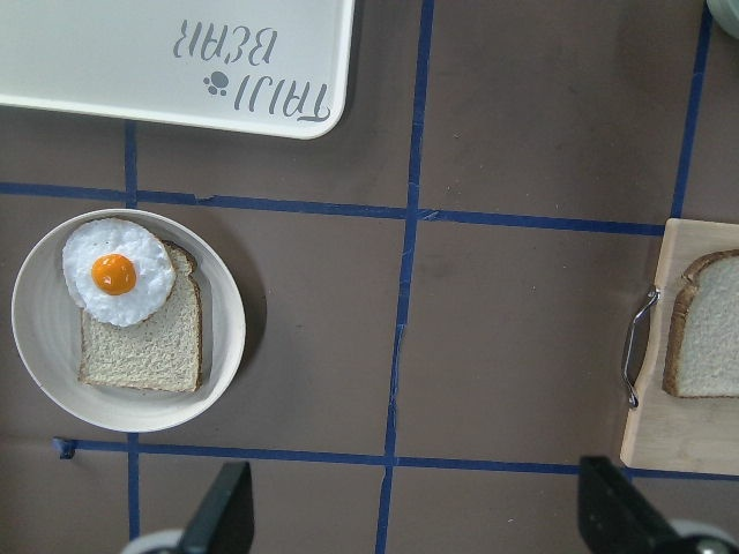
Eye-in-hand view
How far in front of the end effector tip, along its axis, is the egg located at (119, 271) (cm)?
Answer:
approx. 28.6 cm
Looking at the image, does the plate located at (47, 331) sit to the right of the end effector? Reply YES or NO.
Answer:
NO
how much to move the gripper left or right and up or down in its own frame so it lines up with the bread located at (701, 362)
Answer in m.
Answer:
0.284 m to the right, then 0.049 m down
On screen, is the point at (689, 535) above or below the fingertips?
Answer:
below
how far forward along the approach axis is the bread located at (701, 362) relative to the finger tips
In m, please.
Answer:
approx. 0.315 m
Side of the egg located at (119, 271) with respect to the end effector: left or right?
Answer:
left
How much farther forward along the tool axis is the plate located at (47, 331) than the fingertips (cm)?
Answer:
approx. 31.5 cm
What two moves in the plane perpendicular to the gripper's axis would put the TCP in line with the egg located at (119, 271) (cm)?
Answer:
22.2 cm to the left, then 3.6 cm up
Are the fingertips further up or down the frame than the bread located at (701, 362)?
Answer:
down
